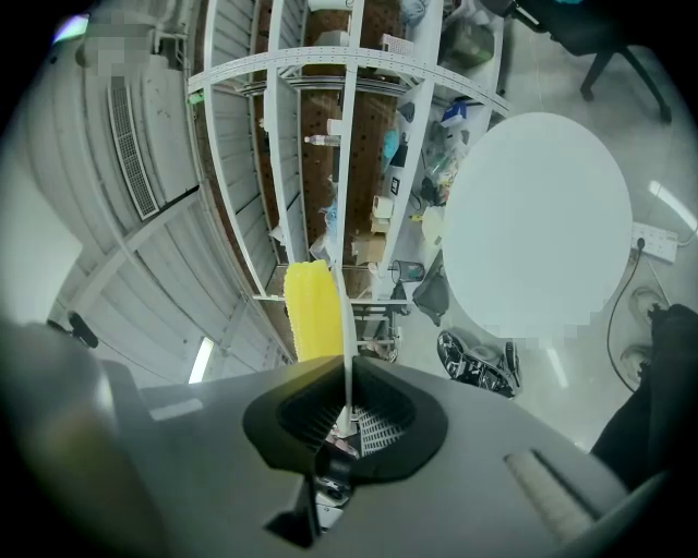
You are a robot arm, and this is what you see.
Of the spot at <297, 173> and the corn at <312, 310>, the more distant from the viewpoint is the spot at <297, 173>.
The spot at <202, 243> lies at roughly 1695 millimeters from the camera.
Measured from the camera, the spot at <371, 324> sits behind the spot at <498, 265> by 2953 millimeters.
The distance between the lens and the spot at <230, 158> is 871 millimeters.
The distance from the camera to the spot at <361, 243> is 1292 millimeters.
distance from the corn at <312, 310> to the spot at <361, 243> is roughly 1209 millimeters
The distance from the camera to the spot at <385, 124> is 1092 millimeters.
